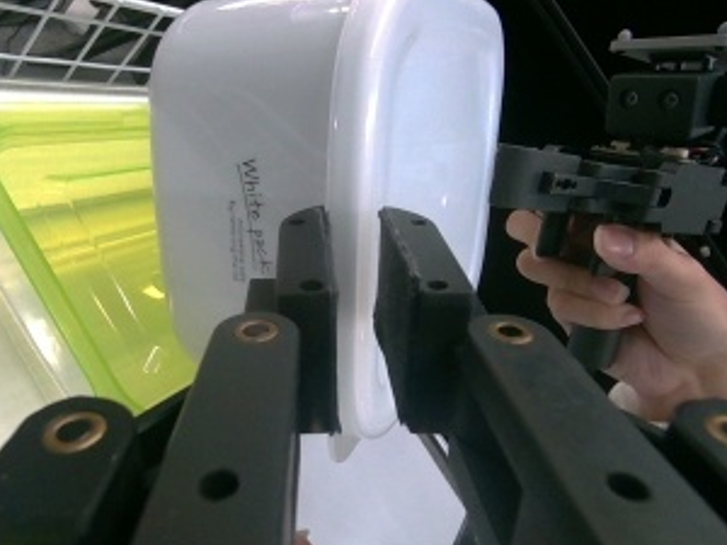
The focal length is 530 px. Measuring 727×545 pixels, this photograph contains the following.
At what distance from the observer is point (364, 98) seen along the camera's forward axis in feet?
0.335

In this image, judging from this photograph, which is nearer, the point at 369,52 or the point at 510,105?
the point at 369,52

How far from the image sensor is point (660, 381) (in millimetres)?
289

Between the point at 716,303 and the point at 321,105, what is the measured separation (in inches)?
9.26

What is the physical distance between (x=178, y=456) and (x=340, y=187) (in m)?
0.066

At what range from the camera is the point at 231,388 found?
62 millimetres

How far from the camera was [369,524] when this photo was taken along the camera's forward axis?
0.452 m

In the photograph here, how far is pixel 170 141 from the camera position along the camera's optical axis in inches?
5.47

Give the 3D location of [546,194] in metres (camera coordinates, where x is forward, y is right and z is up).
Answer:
(0.212, 0.071, 0.031)

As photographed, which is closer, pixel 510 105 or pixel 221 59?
pixel 221 59

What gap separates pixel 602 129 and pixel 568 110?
0.075 meters

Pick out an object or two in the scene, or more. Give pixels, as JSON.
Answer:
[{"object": "green-lidded container", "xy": [64, 236]}]

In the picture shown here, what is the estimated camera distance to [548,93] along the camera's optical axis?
1.080 metres

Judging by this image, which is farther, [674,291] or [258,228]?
[674,291]

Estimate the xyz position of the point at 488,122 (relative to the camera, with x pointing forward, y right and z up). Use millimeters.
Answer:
(190, 44, 53)

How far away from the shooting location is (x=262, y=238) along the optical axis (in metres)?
0.149

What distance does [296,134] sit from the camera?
123 mm

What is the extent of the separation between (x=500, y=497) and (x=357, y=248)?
0.056 metres
